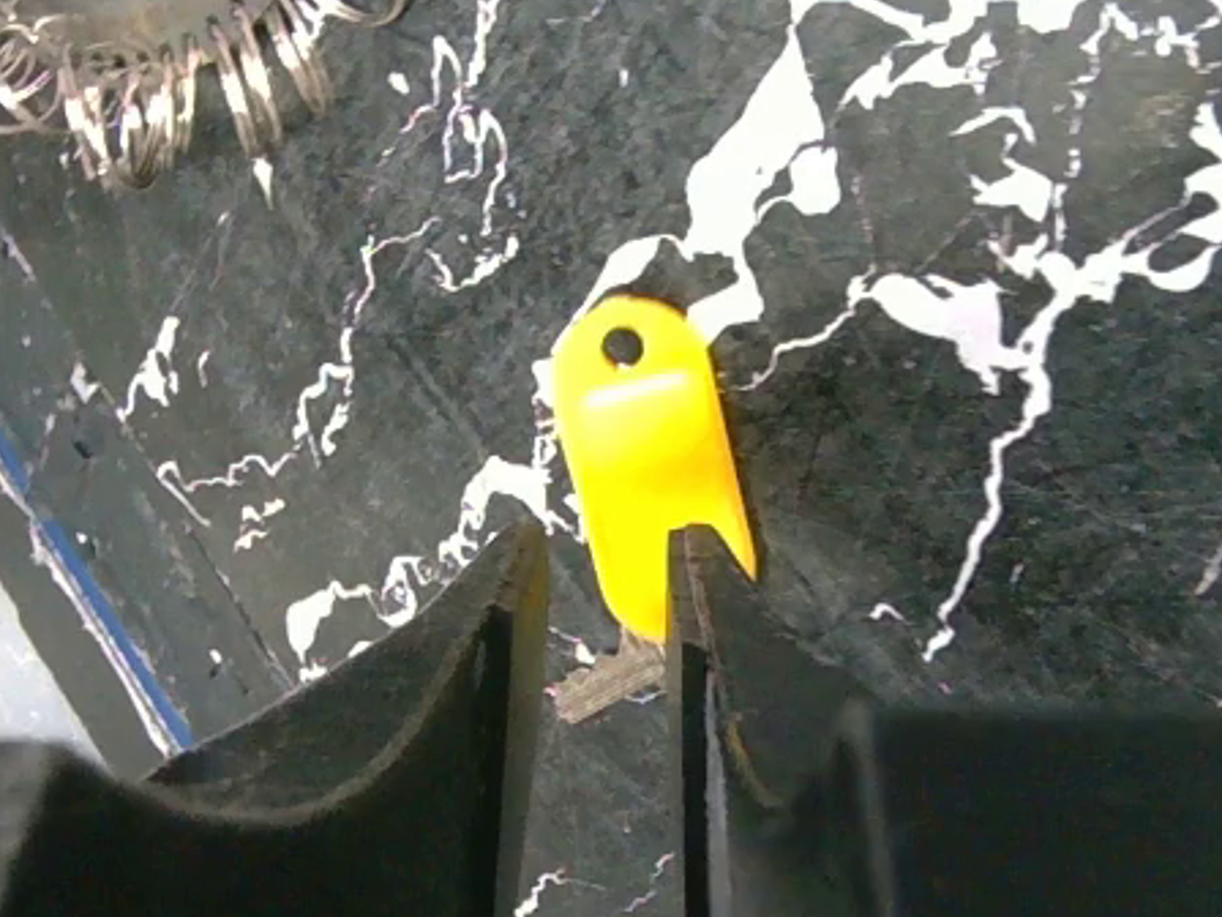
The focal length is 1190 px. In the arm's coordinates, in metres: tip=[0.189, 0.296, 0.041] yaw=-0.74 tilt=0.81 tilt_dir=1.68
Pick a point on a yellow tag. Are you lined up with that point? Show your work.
Yellow tag: at (639, 410)
Spot straight below the gripper: (680, 500)
Gap right in the image ≈ -0.007 m
Gap up in the image ≈ 0.012 m
Image right, in the arm's axes = (cos(yaw), sin(yaw)) = (cos(-0.74), sin(-0.74)) = (0.738, -0.674)
Image up, in the arm's axes = (-sin(yaw), cos(yaw)) = (0.674, 0.738)
Move = gap right * image right + gap up * image up = -0.007 * (0.738, -0.674) + 0.012 * (0.674, 0.738) = (0.003, 0.014) m
New position = tip + move = (0.189, 0.296) + (0.003, 0.014) = (0.192, 0.310) m
Distance to move = sqrt(0.003^2 + 0.014^2) = 0.014 m
Lined up (within 0.02 m)? 0.014 < 0.02, so yes
